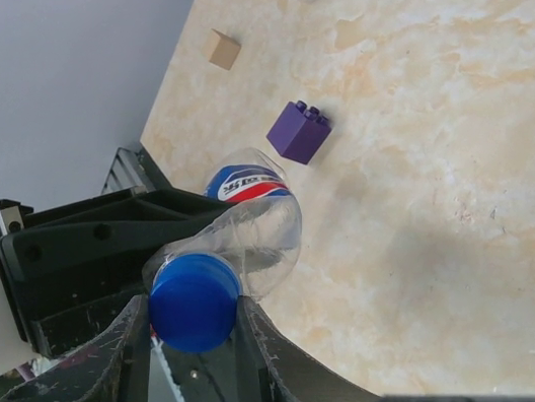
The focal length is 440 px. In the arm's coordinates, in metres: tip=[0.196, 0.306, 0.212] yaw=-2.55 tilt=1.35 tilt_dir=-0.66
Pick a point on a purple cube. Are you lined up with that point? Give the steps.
Purple cube: at (301, 129)
Where the gripper would land if lowered vertically: (471, 340)
Error right in the picture ≈ -0.088 m
Error up in the picture ≈ 0.176 m
Picture right, in the arm's axes = (cos(yaw), sin(yaw)) = (cos(-2.55), sin(-2.55)) = (-0.830, -0.558)
Picture up, in the arm's axes = (-sin(yaw), cos(yaw)) = (0.558, -0.830)
Move = error right · picture right + error up · picture up = -0.088 · (-0.830, -0.558) + 0.176 · (0.558, -0.830) = (0.171, -0.097) m
Goal = tip + move = (0.196, 0.306) + (0.171, -0.097) = (0.367, 0.209) m
Distance to move = √(0.171² + (-0.097)²) = 0.197 m
Lined up (within 0.02 m)? 0.197 ≥ 0.02, so no
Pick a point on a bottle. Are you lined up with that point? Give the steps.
Bottle: at (262, 250)
Where the gripper would land if lowered vertically: (471, 340)
Error right in the picture ≈ -0.014 m
Error up in the picture ≈ 0.031 m
Picture right, in the arm's axes = (cos(yaw), sin(yaw)) = (cos(-2.55), sin(-2.55)) = (-0.830, -0.558)
Picture up, in the arm's axes = (-sin(yaw), cos(yaw)) = (0.558, -0.830)
Move = error right · picture right + error up · picture up = -0.014 · (-0.830, -0.558) + 0.031 · (0.558, -0.830) = (0.029, -0.018) m
Goal = tip + move = (0.196, 0.306) + (0.029, -0.018) = (0.225, 0.288) m
Distance to move = √(0.029² + (-0.018)²) = 0.034 m
Lined up (within 0.02 m)? 0.034 ≥ 0.02, so no
